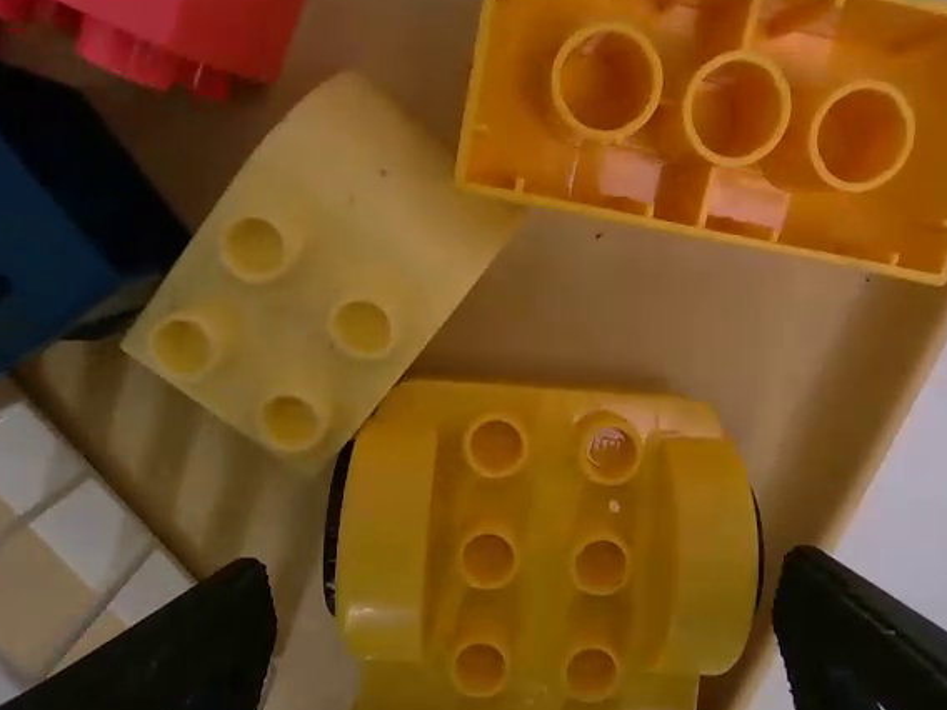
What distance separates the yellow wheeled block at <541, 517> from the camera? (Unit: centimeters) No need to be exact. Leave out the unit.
9
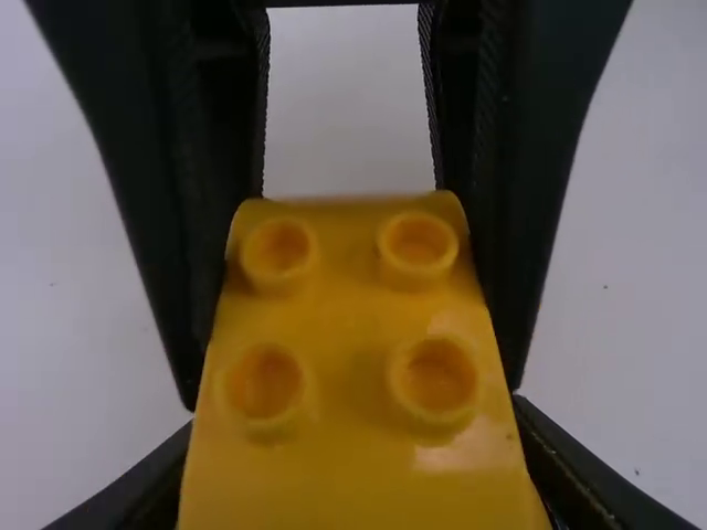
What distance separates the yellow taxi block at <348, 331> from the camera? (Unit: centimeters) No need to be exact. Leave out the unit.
5
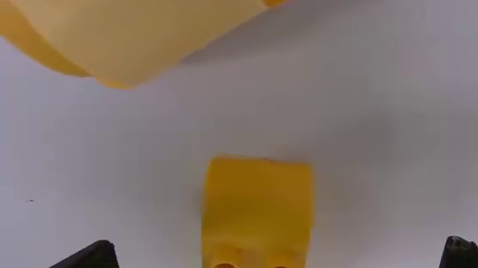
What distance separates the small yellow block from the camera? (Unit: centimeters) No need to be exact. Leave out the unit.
9
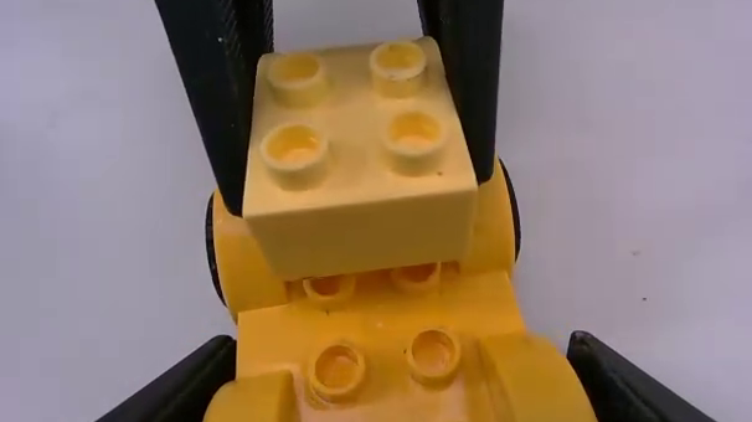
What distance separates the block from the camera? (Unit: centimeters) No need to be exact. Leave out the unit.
7
